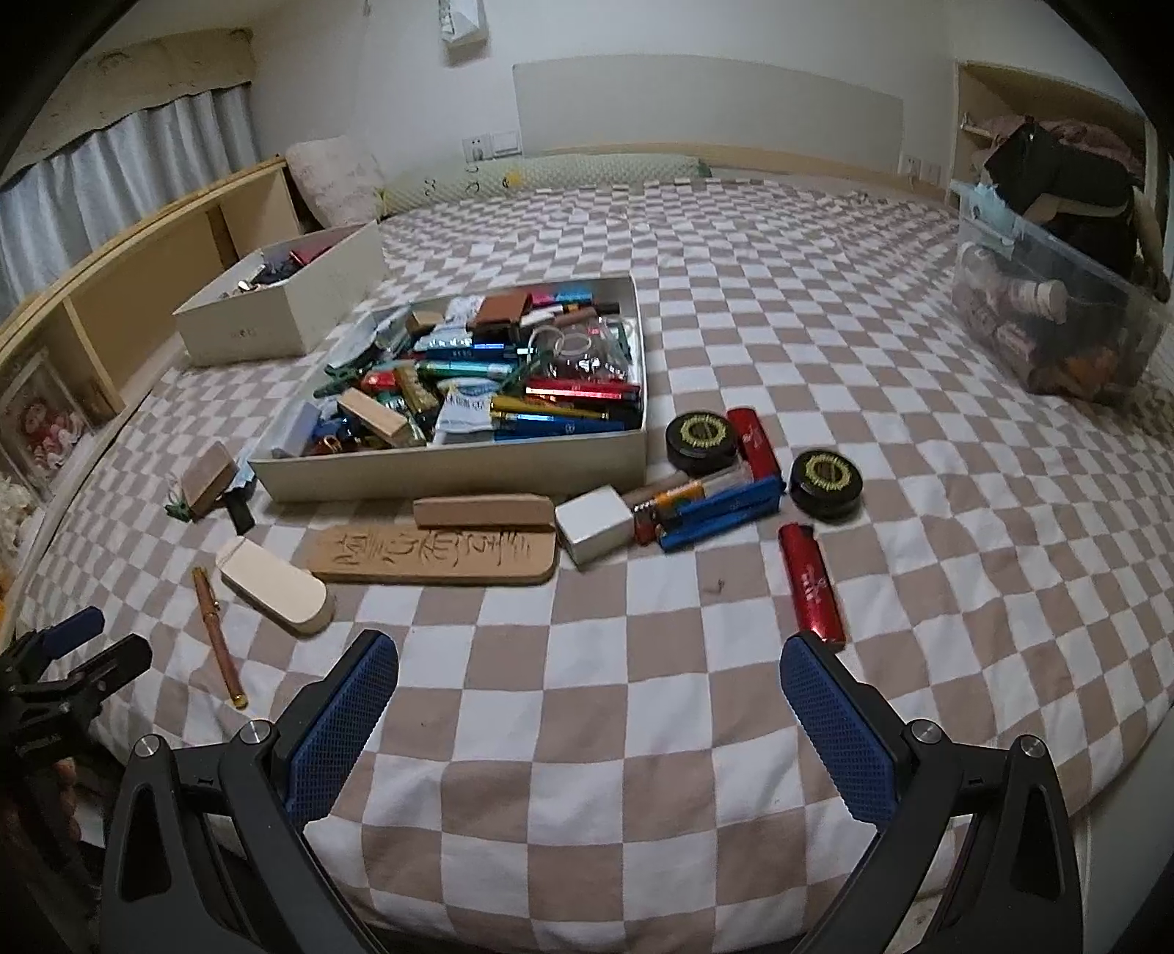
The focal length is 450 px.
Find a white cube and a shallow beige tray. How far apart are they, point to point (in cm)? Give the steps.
White cube: at (595, 525), depth ≈ 25.1 cm
Shallow beige tray: at (456, 470), depth ≈ 27.7 cm
Gap across the image ≈ 9.4 cm
Depth gap = 27.7 - 25.1 = 2.6 cm
Straight-line distance = √(gap across the image² + depth gap²) = √(9.4² + 2.6²) = 9.8 cm
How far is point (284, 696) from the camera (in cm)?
19.6
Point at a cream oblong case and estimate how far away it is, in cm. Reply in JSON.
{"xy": [276, 585], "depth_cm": 23.9}
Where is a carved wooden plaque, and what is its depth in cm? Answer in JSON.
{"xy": [434, 556], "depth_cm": 25.5}
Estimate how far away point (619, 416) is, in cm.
28.7
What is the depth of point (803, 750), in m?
0.160
